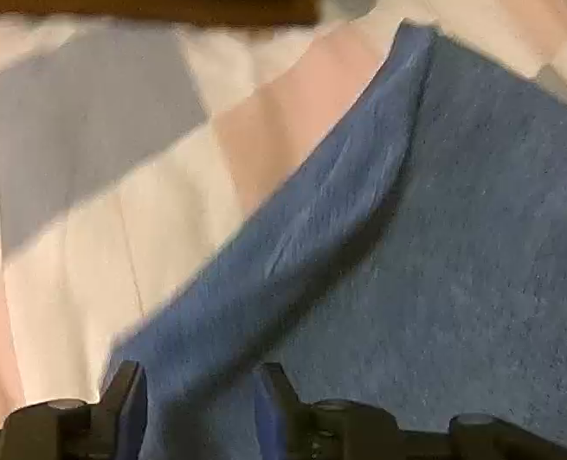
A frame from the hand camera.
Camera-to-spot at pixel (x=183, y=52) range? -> Approximately 38.3 cm.
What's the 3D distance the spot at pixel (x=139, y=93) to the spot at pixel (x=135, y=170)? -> Approximately 6.0 cm.
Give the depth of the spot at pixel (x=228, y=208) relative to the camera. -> Approximately 31.3 cm.
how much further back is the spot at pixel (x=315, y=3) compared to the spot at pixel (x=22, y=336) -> Approximately 14.7 cm.
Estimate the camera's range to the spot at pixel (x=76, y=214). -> Approximately 29.8 cm.
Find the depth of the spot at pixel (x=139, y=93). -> Approximately 35.5 cm.
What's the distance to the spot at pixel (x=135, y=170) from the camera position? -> Approximately 31.8 cm.
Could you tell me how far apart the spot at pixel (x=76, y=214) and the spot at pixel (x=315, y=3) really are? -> Approximately 21.8 cm.
